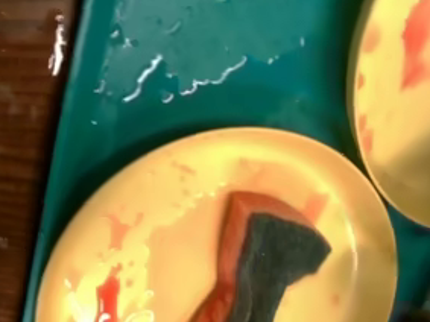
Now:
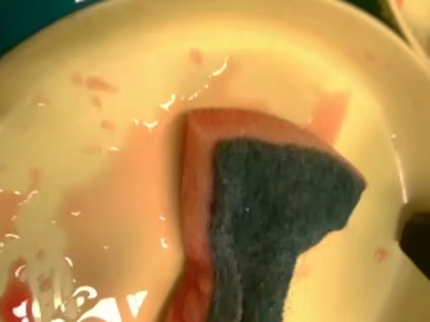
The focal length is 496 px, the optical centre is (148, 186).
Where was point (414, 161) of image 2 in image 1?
[362, 241]
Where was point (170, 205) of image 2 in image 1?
[213, 245]
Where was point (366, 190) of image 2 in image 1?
[331, 253]
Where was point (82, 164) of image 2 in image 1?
[168, 213]
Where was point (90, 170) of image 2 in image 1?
[171, 217]
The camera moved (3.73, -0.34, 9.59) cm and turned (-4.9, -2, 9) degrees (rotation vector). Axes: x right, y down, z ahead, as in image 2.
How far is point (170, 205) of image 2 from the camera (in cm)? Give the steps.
Same point in image 1: (213, 245)
Lens distortion: small
With the camera's turn undone = (213, 245) rotated by (4.9, 2, -9) degrees = (235, 190)
Parallax in x = 235 − 170 = 65 px
Pixels from centre = 235 − 148 = 87 px
Depth = (focal length × move right − pixels from centre × move ahead) / parallax = (496 × 3.73 − 87 × 9.59) / 65 = (1850.08 − 834.33) / 65 = 1015.75 / 65 = 15.6 cm
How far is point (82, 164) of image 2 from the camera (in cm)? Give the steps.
Same point in image 1: (168, 213)
Lens distortion: small
With the camera's turn undone = (168, 213) rotated by (4.9, 2, -9) degrees = (186, 166)
Parallax in x = 186 − 82 = 104 px
Pixels from centre = 186 − 148 = 38 px
Depth = (focal length × move right − pixels from centre × move ahead) / parallax = (496 × 3.73 − 38 × 9.59) / 104 = (1850.08 − 364.42) / 104 = 1485.66 / 104 = 14.3 cm
